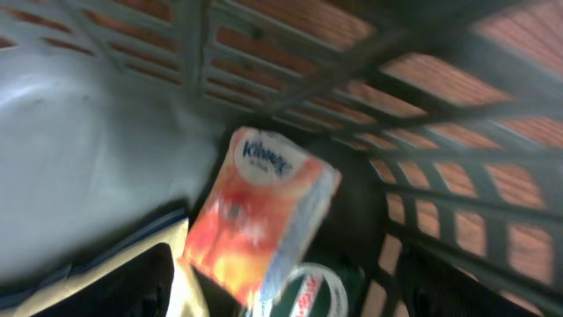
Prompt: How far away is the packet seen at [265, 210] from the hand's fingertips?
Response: 0.037 meters

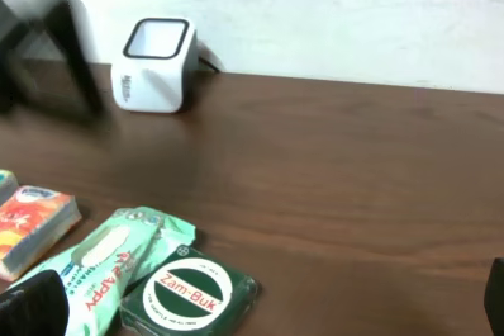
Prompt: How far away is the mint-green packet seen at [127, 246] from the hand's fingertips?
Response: 0.213 meters

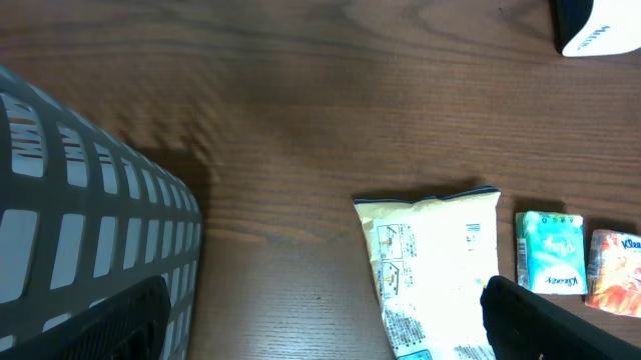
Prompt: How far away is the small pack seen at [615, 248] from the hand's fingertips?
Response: 0.336 meters

